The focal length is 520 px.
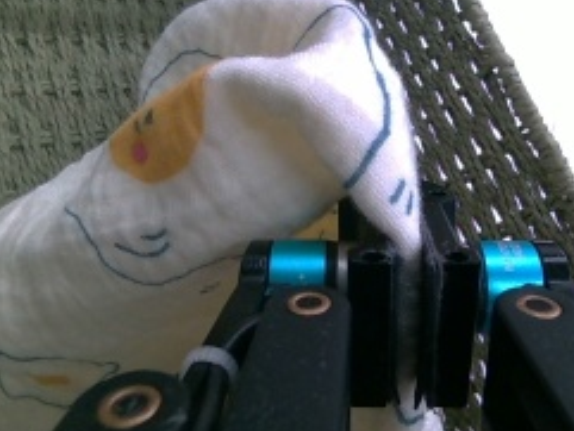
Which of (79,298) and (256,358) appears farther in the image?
(79,298)

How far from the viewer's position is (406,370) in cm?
8.9

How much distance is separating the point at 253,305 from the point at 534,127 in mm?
135

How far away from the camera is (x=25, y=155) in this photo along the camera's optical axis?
0.21m

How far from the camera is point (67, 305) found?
102 mm

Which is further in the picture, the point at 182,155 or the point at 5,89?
the point at 5,89

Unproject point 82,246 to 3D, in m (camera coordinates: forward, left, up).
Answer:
(0.099, 0.037, -0.006)

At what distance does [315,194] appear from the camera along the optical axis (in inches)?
3.57

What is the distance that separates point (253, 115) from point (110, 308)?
0.05 metres

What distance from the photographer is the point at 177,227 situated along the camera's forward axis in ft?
0.31

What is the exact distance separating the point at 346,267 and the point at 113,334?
0.05m

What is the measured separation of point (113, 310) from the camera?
0.10 metres

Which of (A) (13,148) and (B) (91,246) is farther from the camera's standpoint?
(A) (13,148)

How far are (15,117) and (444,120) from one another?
17.3 centimetres

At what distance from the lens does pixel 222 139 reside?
89 mm

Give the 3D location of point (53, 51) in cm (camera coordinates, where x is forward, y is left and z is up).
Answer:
(23.6, 10.2, 7.3)

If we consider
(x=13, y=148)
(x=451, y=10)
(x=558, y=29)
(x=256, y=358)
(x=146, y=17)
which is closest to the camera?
(x=256, y=358)

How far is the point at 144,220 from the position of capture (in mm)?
97

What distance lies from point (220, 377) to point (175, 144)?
1.72 inches

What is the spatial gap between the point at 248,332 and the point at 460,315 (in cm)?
3.3

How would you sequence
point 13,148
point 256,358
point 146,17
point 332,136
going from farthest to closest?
point 146,17 → point 13,148 → point 332,136 → point 256,358

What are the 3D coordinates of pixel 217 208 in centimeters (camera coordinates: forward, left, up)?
(9.2, 1.2, 0.1)

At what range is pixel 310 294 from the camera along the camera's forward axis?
0.07 metres
